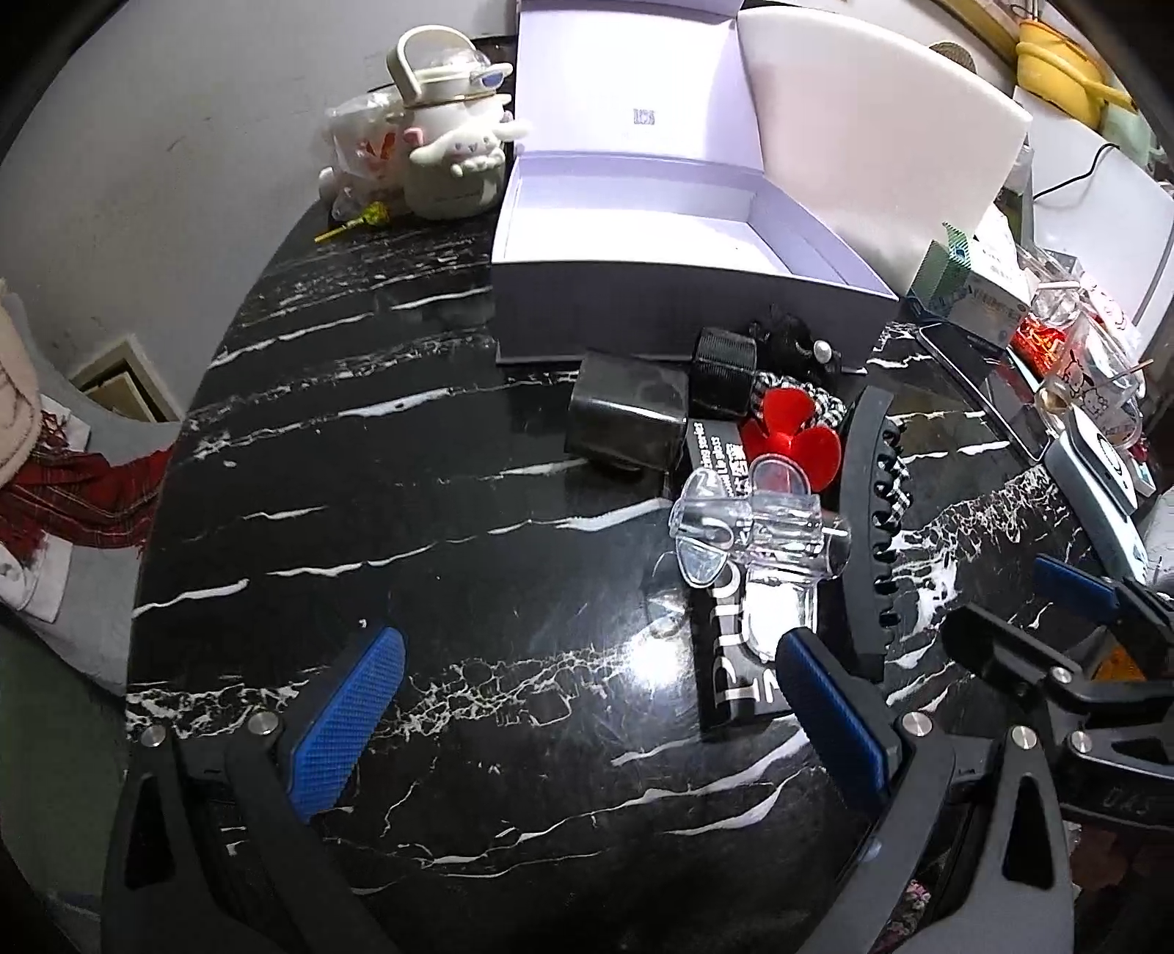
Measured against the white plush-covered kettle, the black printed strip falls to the right in the image.
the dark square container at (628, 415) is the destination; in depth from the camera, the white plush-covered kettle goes closer
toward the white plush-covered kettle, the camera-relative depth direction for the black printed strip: farther
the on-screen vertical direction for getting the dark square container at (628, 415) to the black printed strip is down
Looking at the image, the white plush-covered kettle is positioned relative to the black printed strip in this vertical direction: up.
